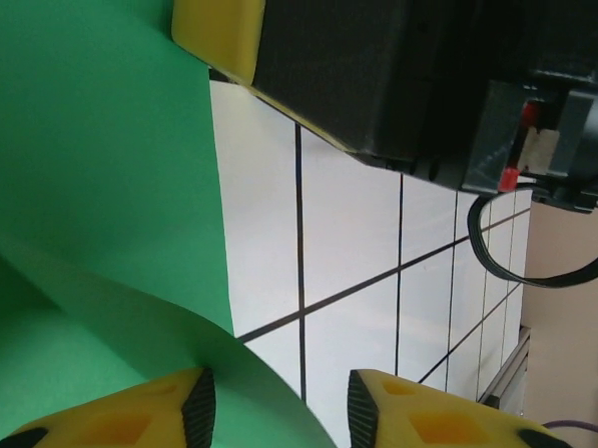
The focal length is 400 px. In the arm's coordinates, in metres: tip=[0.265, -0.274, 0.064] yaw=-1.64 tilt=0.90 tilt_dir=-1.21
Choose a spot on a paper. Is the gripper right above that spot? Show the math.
Paper: at (87, 180)
Going straight down, the gripper lands at: (248, 372)
Offset right in the image: about -0.019 m
Offset up in the image: about 0.049 m
Image right, in the arm's axes = (cos(yaw), sin(yaw)) = (cos(-1.64), sin(-1.64)) = (-0.069, -0.998)
Image up, in the arm's axes = (-sin(yaw), cos(yaw)) = (0.998, -0.069)
Move = offset right * image right + offset up * image up = -0.019 * (-0.069, -0.998) + 0.049 * (0.998, -0.069) = (0.050, 0.016) m
Goal = tip + move = (0.265, -0.274) + (0.050, 0.016) = (0.315, -0.258) m
Length of the move = sqrt(0.050^2 + 0.016^2) = 0.052 m
Lined up (within 0.02 m)? 0.052 >= 0.02, so no
